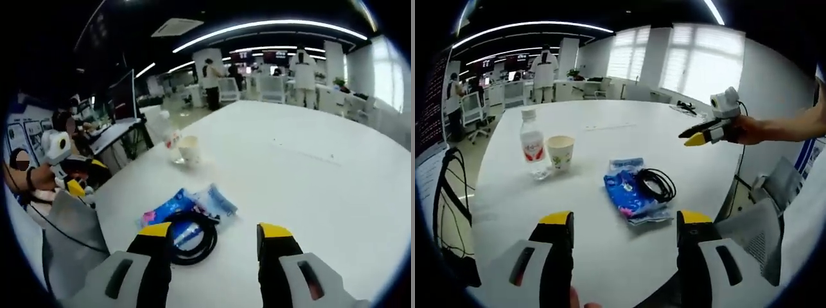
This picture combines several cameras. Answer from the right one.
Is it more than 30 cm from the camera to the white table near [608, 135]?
Yep
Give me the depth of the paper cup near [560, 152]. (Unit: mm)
298 mm
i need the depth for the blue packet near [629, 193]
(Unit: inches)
11.8 in
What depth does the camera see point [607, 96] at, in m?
3.237 m
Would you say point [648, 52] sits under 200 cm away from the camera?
Nope
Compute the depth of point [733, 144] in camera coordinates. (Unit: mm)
906 mm
